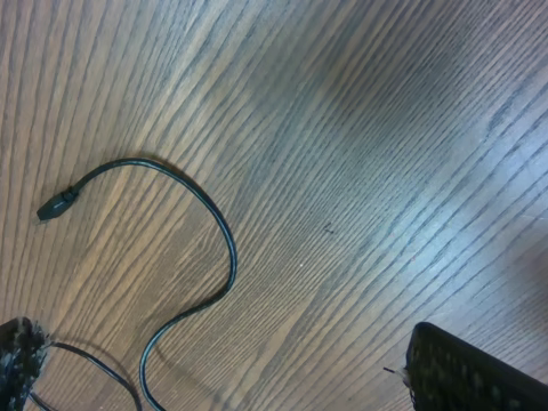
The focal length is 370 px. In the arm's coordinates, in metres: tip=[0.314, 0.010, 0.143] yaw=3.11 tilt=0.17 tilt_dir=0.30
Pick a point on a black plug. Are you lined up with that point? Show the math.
Black plug: at (58, 203)
Where the gripper would land: (271, 146)
Error right in the image: about -0.156 m
Error up in the image: about -0.054 m
Image right, in the arm's axes = (cos(yaw), sin(yaw)) = (cos(3.11), sin(3.11)) = (-1.000, 0.032)
Image up, in the arm's axes = (-sin(yaw), cos(yaw)) = (-0.032, -1.000)
Move = error right * image right + error up * image up = -0.156 * (-1.000, 0.032) + (-0.054) * (-0.032, -1.000) = (0.158, 0.049) m
New position = tip + move = (0.314, 0.010) + (0.158, 0.049) = (0.472, 0.059) m
Length of the move = sqrt(0.158^2 + 0.049^2) = 0.165 m
Lined up (within 0.02 m)? 0.165 >= 0.02, so no
